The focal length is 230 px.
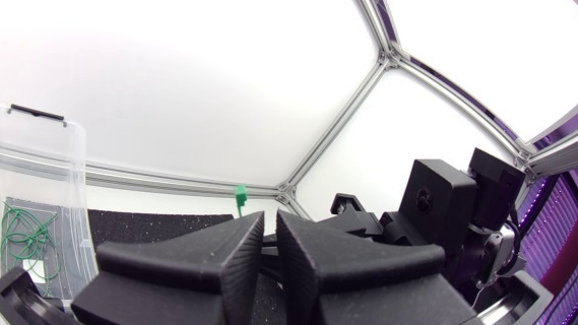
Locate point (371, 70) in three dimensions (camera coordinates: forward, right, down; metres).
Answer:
(0.843, 0.341, -0.369)

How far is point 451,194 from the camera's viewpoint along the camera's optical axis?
10.2 cm

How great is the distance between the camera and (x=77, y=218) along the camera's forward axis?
0.504ft

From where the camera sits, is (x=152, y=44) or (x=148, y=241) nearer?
(x=152, y=44)

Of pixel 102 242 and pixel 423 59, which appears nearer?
pixel 102 242

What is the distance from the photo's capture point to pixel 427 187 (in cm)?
12.2

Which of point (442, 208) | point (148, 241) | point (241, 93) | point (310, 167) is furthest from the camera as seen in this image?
point (310, 167)

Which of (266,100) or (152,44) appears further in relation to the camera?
(266,100)

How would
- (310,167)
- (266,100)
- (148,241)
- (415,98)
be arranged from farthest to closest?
(310,167) → (415,98) → (266,100) → (148,241)

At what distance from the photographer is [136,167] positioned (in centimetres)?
48.4

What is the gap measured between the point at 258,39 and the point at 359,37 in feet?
1.293

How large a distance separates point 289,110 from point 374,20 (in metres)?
0.416

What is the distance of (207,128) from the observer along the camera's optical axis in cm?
56.3

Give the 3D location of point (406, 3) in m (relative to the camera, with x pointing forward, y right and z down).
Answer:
(0.457, 0.335, -0.425)

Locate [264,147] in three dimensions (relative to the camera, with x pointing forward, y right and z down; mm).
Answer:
(761, -81, -49)

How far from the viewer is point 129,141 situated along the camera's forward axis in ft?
1.421

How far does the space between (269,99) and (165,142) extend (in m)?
0.309

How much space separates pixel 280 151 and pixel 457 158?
655 millimetres

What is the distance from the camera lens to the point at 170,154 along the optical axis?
535 mm

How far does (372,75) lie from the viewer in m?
0.841

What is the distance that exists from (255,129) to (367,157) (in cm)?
44.5

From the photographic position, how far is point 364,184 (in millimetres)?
845

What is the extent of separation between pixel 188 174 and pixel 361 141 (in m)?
0.636
